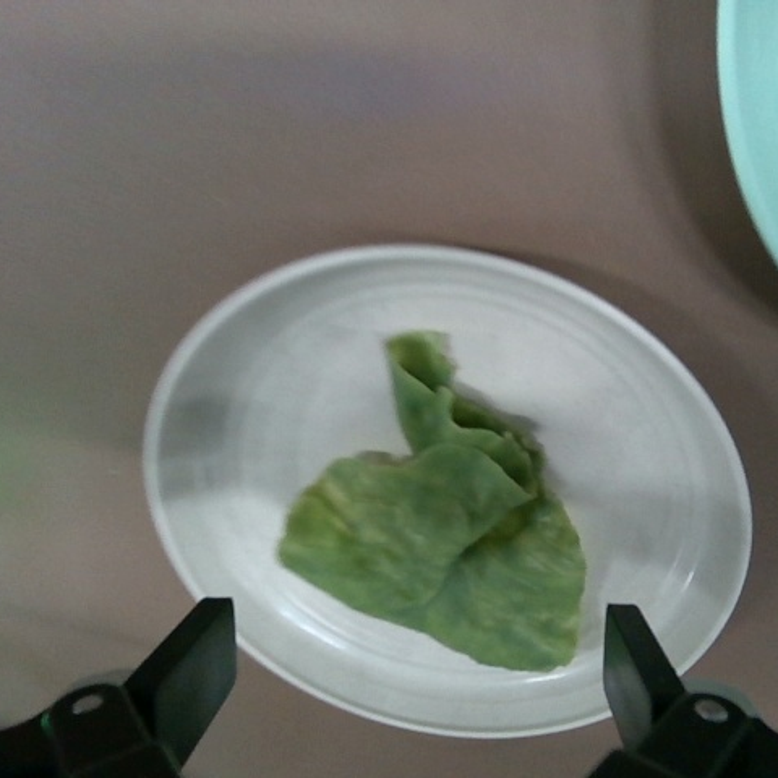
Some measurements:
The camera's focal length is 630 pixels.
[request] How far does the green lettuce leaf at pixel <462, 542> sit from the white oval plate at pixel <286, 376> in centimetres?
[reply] 7.9 cm
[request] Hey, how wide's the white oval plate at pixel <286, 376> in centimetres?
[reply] Close to 19.2 cm.
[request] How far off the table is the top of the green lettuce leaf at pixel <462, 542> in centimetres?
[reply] Its top is 4.0 cm up.
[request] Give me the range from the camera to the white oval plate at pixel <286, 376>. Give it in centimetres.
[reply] Its depth is about 20.8 cm.
